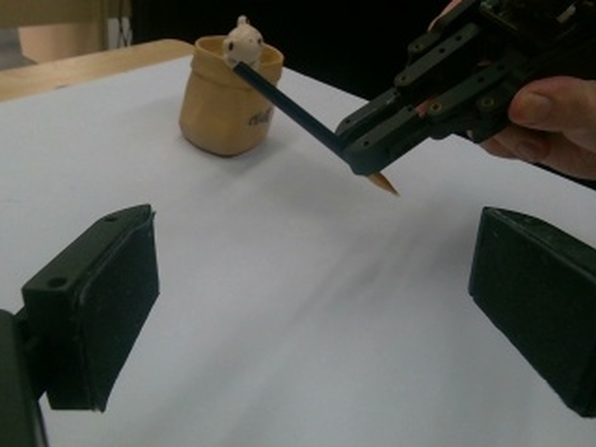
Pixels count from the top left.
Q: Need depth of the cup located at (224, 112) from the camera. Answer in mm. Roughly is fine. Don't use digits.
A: Three hundred thirteen millimetres.
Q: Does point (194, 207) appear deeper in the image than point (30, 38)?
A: No.
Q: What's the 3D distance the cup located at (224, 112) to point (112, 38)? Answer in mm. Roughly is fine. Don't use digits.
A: One thousand six hundred ninety-three millimetres.
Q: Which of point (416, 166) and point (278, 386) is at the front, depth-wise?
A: Point (278, 386).
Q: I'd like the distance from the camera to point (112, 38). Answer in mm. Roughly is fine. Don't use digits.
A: One thousand six hundred sixty-eight millimetres.
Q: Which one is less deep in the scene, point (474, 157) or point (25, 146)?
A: Point (25, 146).
